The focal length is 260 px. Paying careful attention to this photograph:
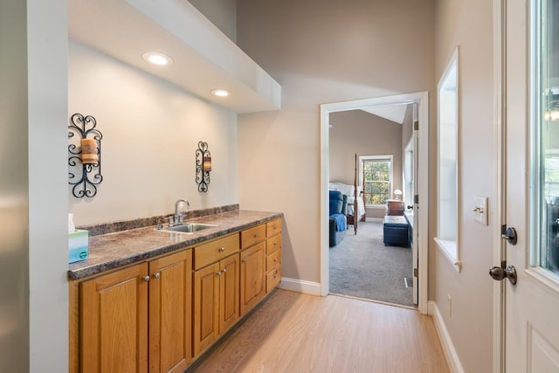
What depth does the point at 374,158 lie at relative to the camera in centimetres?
813

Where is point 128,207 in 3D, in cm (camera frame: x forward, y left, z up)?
(195, 112, -16)

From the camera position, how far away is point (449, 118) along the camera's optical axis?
87.7 inches

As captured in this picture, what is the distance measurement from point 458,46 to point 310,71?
155cm

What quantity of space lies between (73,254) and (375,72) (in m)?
2.82

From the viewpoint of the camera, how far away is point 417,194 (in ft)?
8.48

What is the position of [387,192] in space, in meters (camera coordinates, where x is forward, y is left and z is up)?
(8.07, -3.32, -0.19)

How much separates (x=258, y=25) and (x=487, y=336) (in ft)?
11.5

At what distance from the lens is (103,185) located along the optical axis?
5.85ft

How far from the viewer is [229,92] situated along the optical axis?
251 cm

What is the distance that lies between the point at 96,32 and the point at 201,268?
154 cm

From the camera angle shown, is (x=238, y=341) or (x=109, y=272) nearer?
(x=109, y=272)

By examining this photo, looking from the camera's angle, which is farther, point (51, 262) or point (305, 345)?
point (305, 345)

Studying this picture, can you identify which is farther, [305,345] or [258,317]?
[258,317]

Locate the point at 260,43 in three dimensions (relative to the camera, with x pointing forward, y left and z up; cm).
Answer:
(318, 23, 173)

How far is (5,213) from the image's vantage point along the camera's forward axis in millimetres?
1040

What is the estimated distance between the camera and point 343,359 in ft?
6.14

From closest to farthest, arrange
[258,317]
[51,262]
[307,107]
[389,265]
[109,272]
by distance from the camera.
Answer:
[51,262] < [109,272] < [258,317] < [307,107] < [389,265]

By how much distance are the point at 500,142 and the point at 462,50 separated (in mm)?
891

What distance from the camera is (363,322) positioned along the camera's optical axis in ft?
7.71

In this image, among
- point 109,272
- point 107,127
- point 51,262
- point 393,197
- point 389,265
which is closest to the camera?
point 51,262

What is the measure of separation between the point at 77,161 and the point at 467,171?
93.3 inches

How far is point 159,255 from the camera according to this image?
1.43 metres
